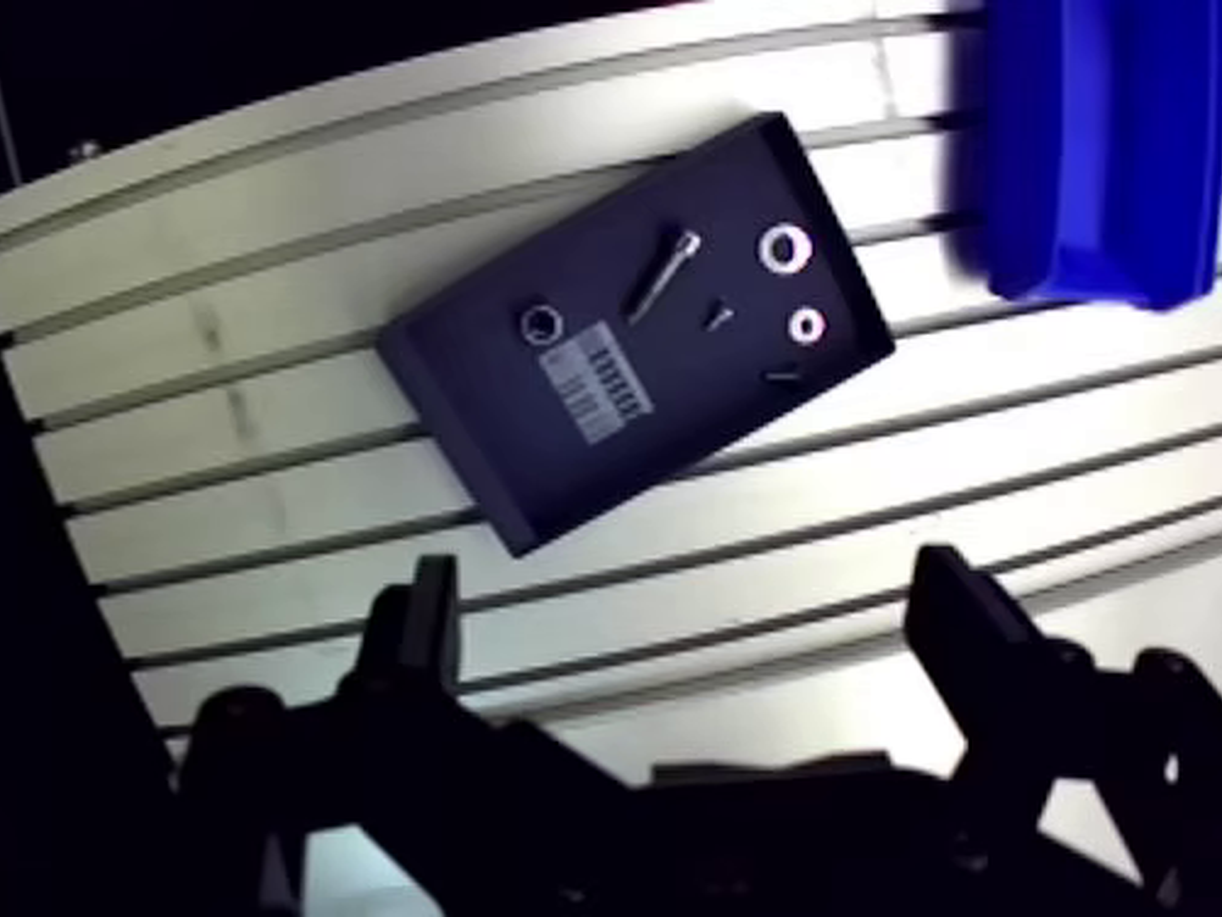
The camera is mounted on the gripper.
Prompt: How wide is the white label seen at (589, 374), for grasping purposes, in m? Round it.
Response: ~0.04 m

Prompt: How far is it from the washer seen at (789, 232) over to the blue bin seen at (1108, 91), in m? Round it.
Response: ~0.20 m

